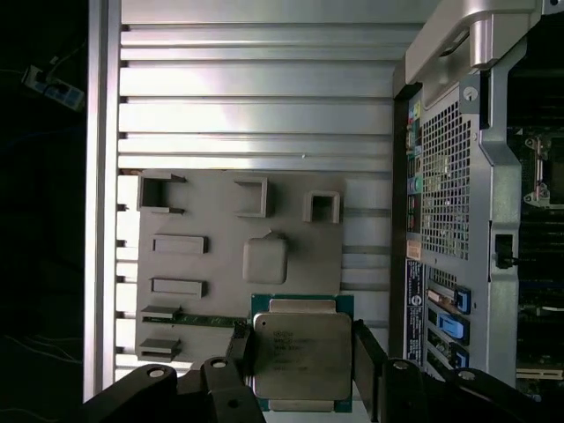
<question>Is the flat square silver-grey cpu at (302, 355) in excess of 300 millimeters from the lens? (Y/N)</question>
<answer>N</answer>
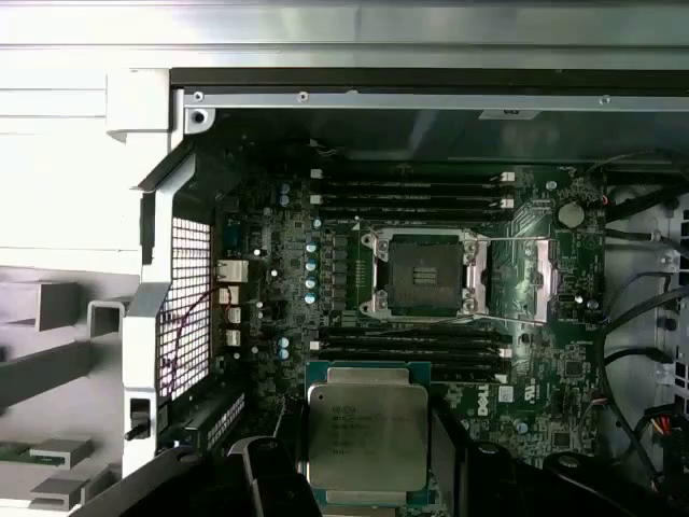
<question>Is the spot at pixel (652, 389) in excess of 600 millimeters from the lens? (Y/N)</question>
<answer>N</answer>
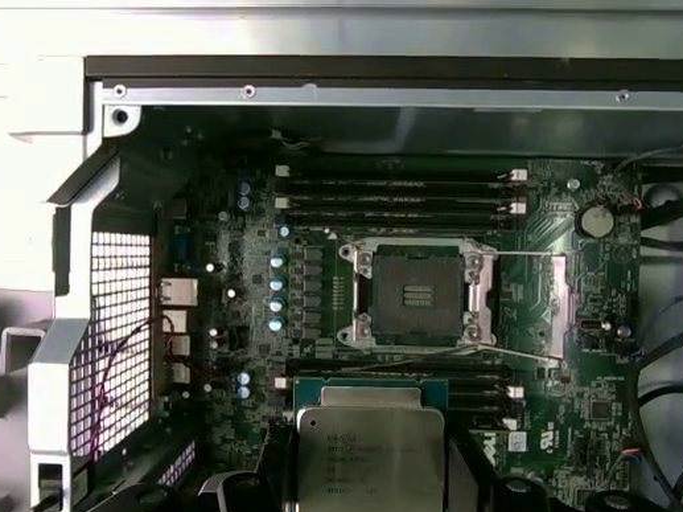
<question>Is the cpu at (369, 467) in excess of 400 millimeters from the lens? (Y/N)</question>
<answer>N</answer>
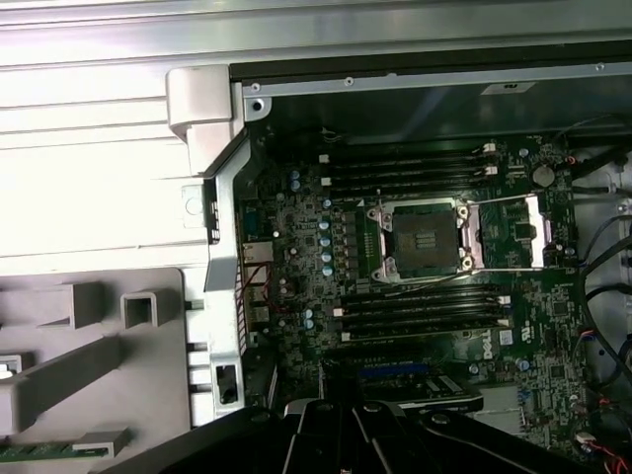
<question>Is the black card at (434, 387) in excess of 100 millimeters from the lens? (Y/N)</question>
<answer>Y</answer>
